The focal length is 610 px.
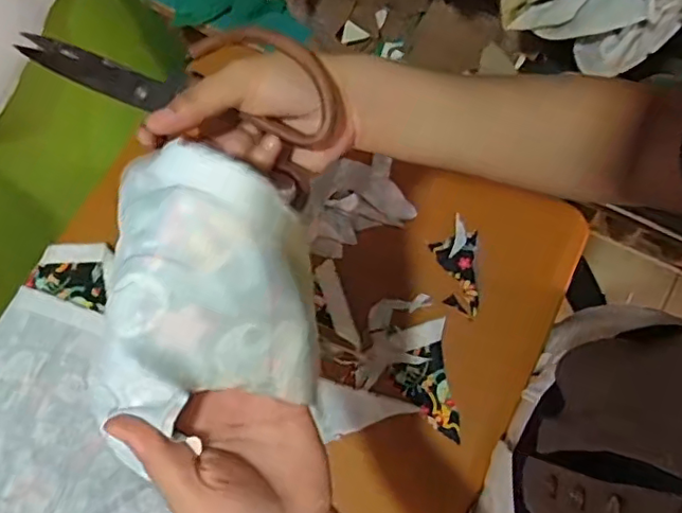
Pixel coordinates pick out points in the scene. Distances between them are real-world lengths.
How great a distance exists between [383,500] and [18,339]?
1.283 feet

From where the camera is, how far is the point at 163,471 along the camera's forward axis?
0.27 meters

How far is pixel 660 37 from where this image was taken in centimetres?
52.0

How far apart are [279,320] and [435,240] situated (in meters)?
0.35

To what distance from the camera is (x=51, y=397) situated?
600 millimetres

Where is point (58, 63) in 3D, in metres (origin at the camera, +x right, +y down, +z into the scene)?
(-0.169, -0.115, 0.365)

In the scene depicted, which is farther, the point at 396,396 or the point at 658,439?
the point at 396,396

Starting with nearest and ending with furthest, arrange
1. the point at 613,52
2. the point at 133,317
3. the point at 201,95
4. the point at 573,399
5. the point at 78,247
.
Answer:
the point at 133,317
the point at 201,95
the point at 573,399
the point at 613,52
the point at 78,247

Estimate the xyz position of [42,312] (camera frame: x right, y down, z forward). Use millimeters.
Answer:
(-300, 56, 616)

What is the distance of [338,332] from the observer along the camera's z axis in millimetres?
597

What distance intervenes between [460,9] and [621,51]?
0.27 metres

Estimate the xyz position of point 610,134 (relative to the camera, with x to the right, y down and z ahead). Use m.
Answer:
(0.154, -0.070, 0.349)

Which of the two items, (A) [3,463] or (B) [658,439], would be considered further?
(A) [3,463]

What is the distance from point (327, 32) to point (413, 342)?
42.2 centimetres

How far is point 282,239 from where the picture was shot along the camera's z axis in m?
0.30

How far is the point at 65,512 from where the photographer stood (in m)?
0.57

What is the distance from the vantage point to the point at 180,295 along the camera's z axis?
269 millimetres

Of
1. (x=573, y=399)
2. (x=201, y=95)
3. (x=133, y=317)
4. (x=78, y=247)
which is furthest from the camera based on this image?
(x=78, y=247)

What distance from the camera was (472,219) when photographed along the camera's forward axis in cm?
61.5

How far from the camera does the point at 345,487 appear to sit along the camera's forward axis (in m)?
0.56

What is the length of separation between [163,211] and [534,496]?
279 mm

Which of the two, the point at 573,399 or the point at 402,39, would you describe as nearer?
the point at 573,399

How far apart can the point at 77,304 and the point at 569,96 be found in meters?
0.50
